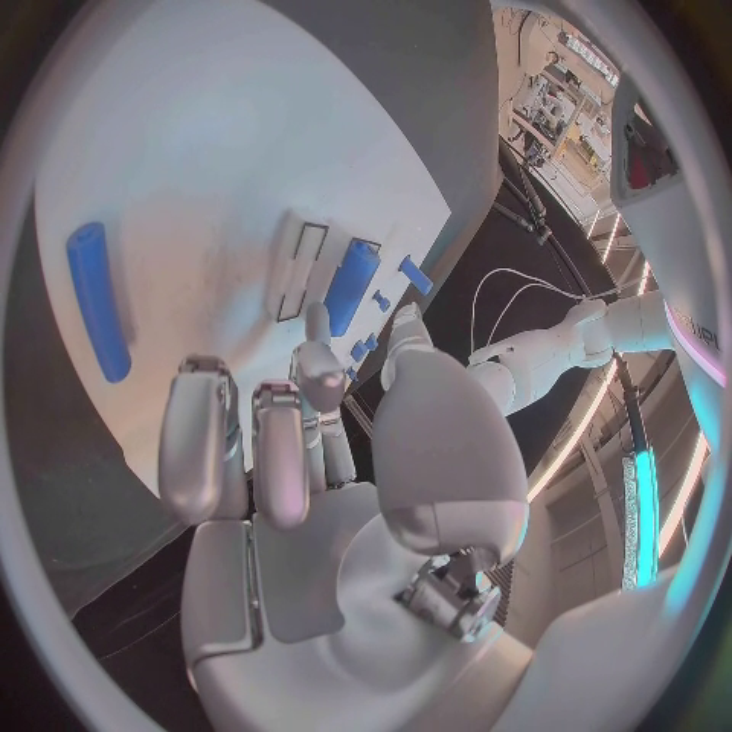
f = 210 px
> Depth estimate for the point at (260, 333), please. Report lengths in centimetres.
Estimated at 13.3 cm.
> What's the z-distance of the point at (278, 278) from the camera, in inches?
About 4.3 in from the camera.
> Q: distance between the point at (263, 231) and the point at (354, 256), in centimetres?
Approximately 6.0 cm.
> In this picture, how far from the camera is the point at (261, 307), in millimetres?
The depth is 119 mm.
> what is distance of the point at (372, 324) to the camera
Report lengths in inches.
It's 12.1 in away.
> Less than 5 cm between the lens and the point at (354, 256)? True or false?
false
